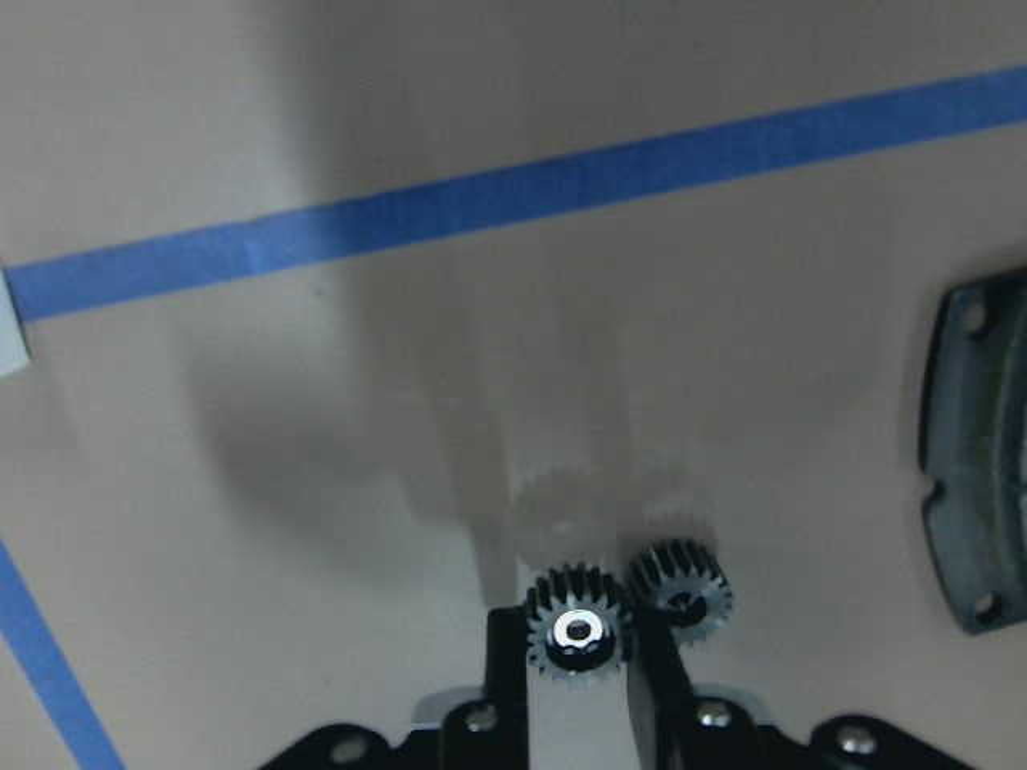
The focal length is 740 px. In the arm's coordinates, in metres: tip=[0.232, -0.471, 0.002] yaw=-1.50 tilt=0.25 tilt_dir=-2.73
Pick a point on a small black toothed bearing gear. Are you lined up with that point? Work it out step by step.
Small black toothed bearing gear: pixel (575, 605)
Spot straight below the gripper: (575, 654)
Gap right in the picture ≈ -0.001 m
Gap up in the picture ≈ 0.015 m
Picture right, in the arm's axes = (cos(yaw), sin(yaw)) = (cos(-1.50), sin(-1.50)) = (0.071, -0.997)
Picture up, in the arm's axes = (-sin(yaw), cos(yaw)) = (0.997, 0.071)
Move = gap right × picture right + gap up × picture up = -0.001 × (0.071, -0.997) + 0.015 × (0.997, 0.071) = (0.015, 0.002) m
New position = tip + move = (0.232, -0.471) + (0.015, 0.002) = (0.247, -0.469) m
Length of the move = √(0.015² + 0.002²) = 0.015 m
Lined up (within 0.02 m)? 0.015 < 0.02, so yes
